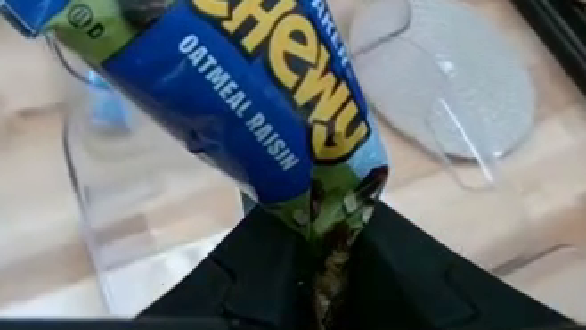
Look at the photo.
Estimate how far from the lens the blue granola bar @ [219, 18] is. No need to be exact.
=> Maybe 0.07 m.
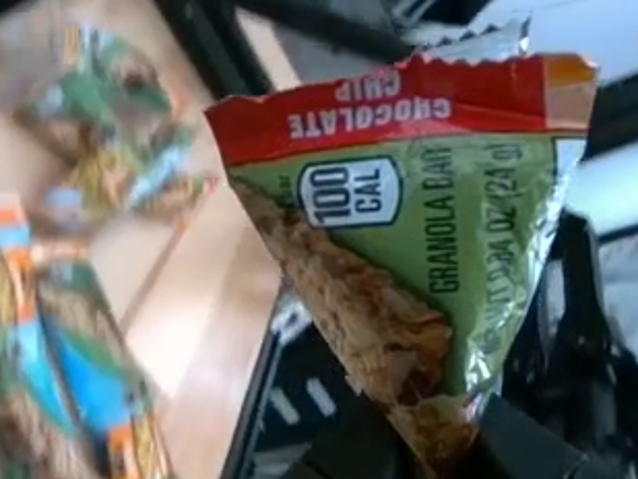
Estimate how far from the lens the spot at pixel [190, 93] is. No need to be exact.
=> Maybe 0.50 m.
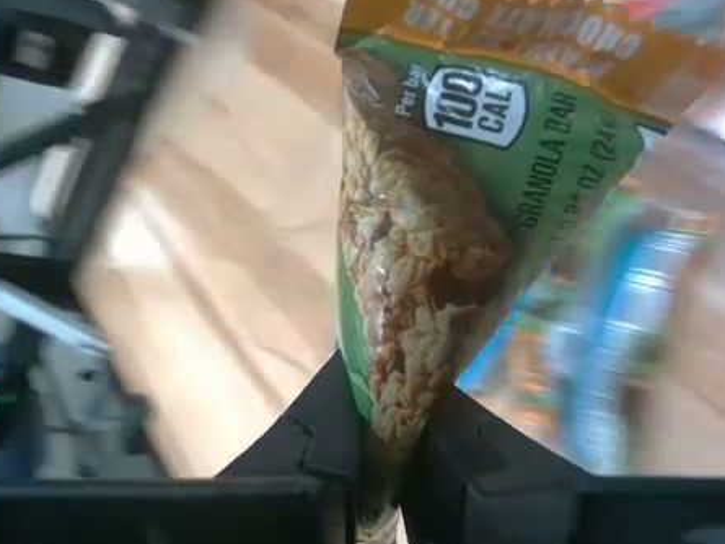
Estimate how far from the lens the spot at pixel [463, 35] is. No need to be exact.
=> Maybe 0.08 m.
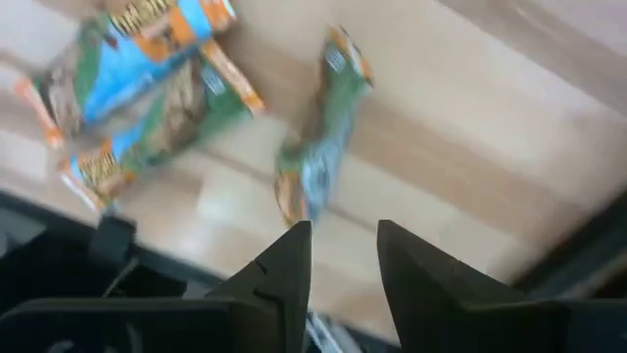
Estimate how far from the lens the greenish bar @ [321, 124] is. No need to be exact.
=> Maybe 0.17 m.
